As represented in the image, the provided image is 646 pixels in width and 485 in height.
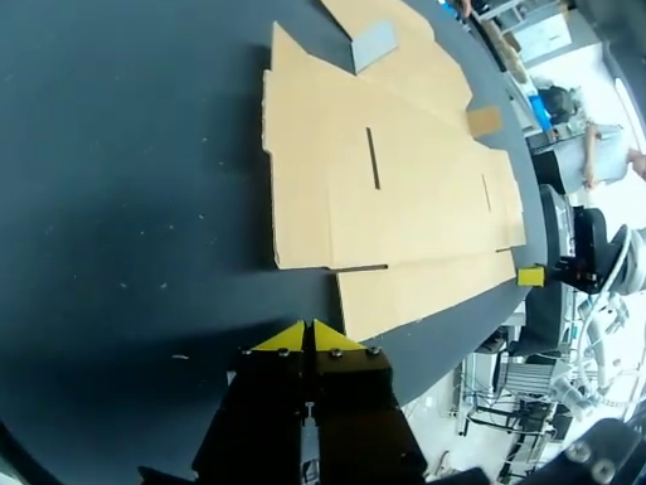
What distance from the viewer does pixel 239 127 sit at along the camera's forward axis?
4.61 inches

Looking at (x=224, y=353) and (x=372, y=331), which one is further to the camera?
(x=372, y=331)

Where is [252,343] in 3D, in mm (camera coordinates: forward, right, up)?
(109, -31, -45)

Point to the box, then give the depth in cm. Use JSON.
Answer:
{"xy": [385, 171], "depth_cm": 17.1}

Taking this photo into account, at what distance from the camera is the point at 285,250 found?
10.7cm

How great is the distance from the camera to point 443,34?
33.7cm

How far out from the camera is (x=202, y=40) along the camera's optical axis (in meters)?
0.108

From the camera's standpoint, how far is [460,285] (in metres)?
0.207

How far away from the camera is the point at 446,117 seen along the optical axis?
0.798ft

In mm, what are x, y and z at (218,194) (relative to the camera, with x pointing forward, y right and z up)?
(109, -46, 21)

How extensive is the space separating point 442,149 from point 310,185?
6.55 inches

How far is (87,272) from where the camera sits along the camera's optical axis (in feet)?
0.242

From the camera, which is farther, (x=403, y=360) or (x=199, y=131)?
(x=403, y=360)

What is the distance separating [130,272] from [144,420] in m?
0.066

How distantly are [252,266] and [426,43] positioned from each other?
14.51 inches

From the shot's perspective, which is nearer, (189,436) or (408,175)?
(189,436)

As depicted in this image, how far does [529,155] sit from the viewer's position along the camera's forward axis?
0.551 m

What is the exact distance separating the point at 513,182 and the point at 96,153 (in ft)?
1.443
